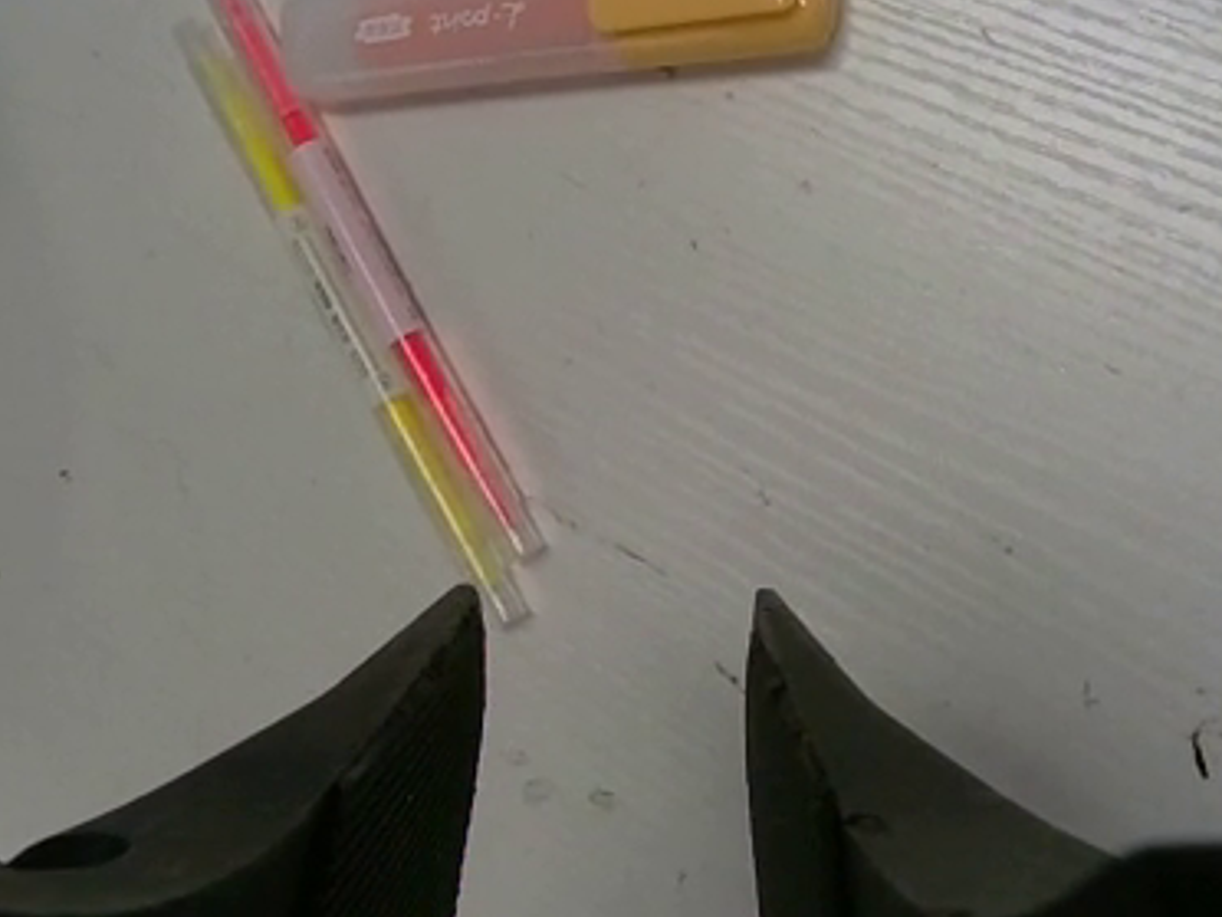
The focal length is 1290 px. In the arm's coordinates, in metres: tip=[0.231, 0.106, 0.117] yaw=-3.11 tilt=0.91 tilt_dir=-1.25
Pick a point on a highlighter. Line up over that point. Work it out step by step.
Highlighter: pixel (553, 11)
Spot straight below the gripper: (825, 546)
Error right in the picture ≈ -0.051 m
Error up in the picture ≈ 0.103 m
Picture right, in the arm's axes = (cos(yaw), sin(yaw)) = (cos(-3.11), sin(-3.11)) = (-1.000, -0.032)
Picture up, in the arm's axes = (-sin(yaw), cos(yaw)) = (0.032, -1.000)
Move = error right × picture right + error up × picture up = -0.051 × (-1.000, -0.032) + 0.103 × (0.032, -1.000) = (0.054, -0.101) m
Target = tip + move = (0.231, 0.106) + (0.054, -0.101) = (0.285, 0.005) m
Length of the move = √(0.054² + (-0.101)²) = 0.115 m
Already lined up (within 0.02 m)? 0.115 ≥ 0.02, so no
